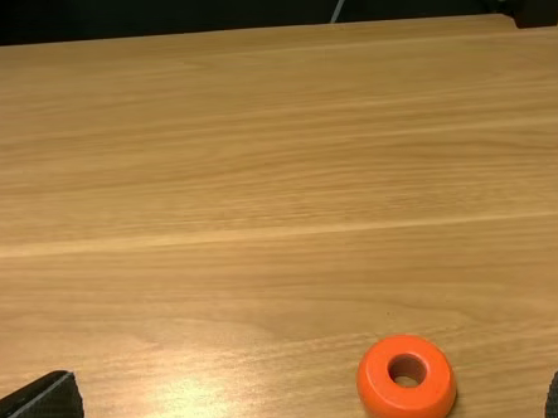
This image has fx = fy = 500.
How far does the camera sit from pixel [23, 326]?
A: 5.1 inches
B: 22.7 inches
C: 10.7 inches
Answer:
C
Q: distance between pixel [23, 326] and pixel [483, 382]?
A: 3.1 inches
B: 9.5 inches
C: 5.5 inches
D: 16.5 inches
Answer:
B
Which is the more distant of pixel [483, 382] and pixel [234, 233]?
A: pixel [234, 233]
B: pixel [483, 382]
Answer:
A
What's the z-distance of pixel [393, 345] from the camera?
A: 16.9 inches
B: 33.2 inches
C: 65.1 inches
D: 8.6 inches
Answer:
D
